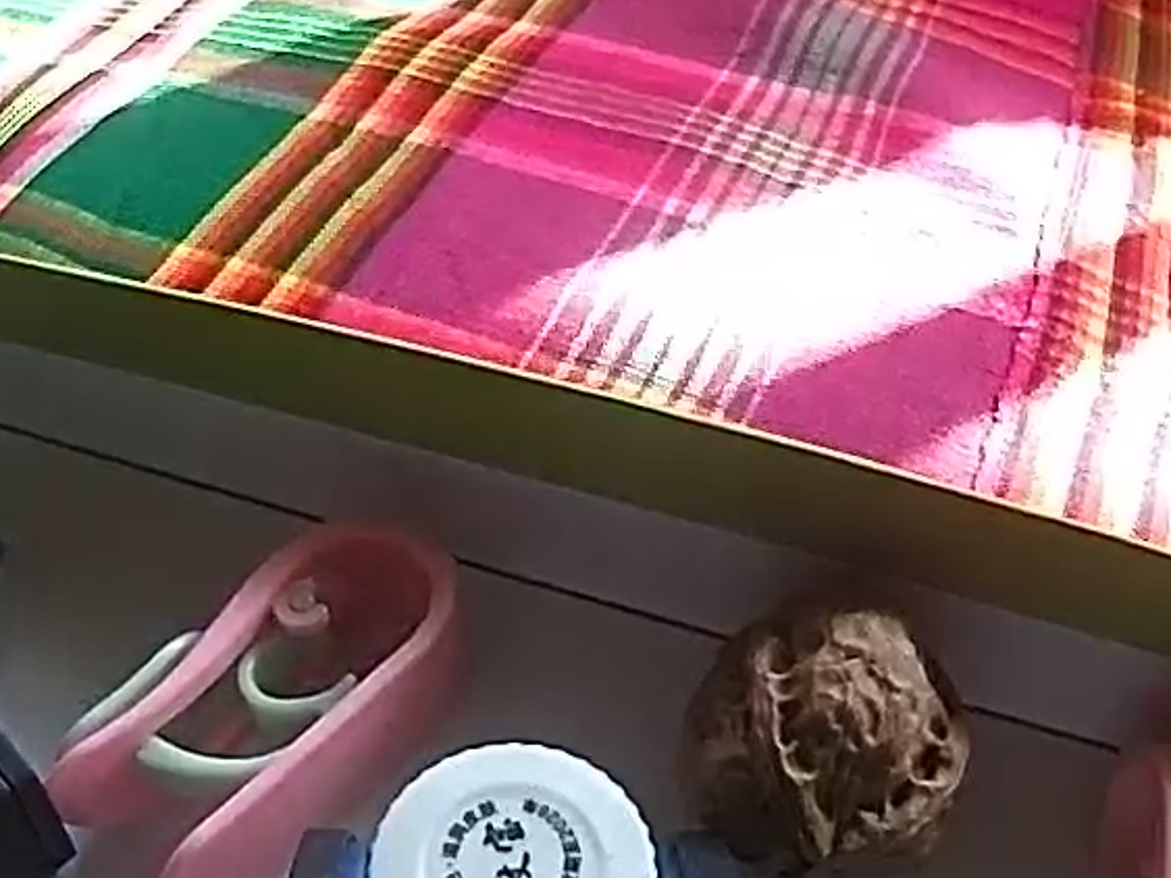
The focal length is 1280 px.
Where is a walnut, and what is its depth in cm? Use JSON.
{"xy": [824, 745], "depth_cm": 11.3}
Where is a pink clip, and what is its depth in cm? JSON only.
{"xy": [362, 604], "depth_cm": 13.6}
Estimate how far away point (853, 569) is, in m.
0.128
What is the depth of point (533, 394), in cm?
12.9
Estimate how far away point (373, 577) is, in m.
0.136
